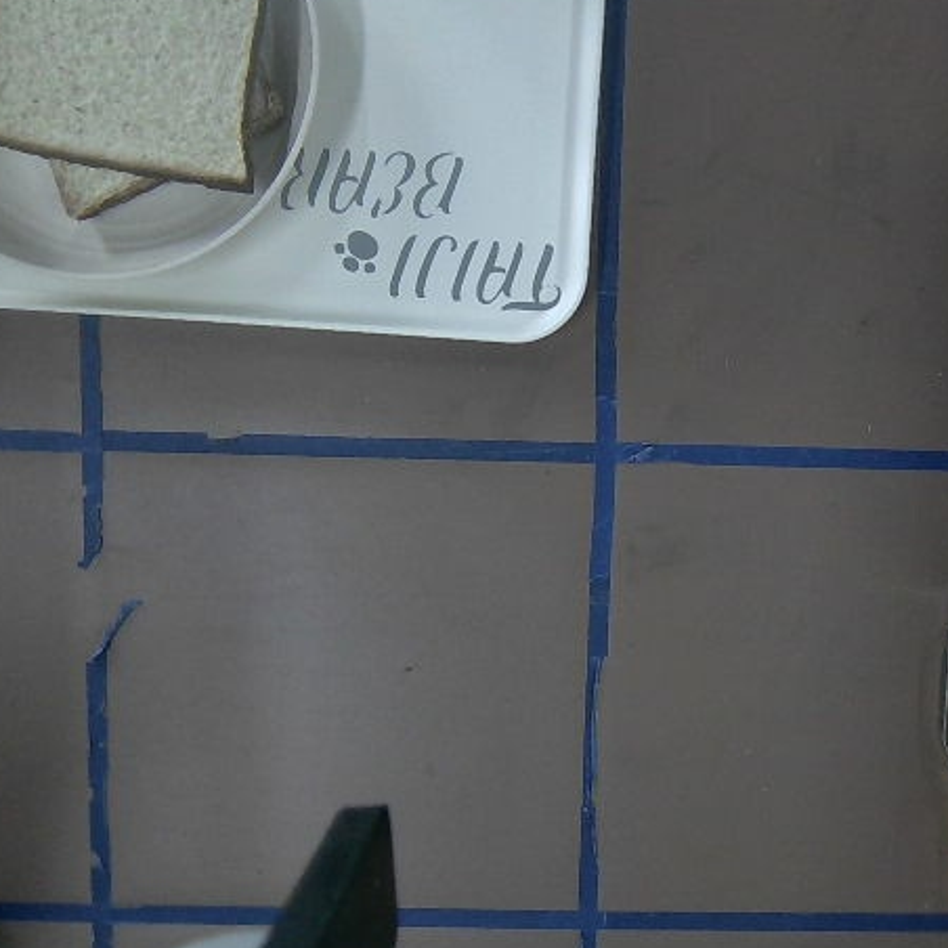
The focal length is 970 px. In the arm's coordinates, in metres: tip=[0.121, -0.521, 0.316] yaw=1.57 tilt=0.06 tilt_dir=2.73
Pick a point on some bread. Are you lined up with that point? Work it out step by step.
Bread: at (114, 68)
Where the gripper would land: (622, 565)
Gap right in the image ≈ -0.208 m
Gap up in the image ≈ 0.220 m
Image right, in the arm's axes = (cos(yaw), sin(yaw)) = (cos(1.57), sin(1.57)) = (0.001, 1.000)
Image up, in the arm's axes = (-sin(yaw), cos(yaw)) = (-1.000, 0.001)
Move = gap right × image right + gap up × image up = -0.208 × (0.001, 1.000) + 0.220 × (-1.000, 0.001) = (-0.220, -0.208) m
New position = tip + move = (0.121, -0.521) + (-0.220, -0.208) = (-0.099, -0.729) m
Length of the move = √((-0.220)² + (-0.208)²) = 0.303 m
Lined up (within 0.02 m)? 0.303 ≥ 0.02, so no
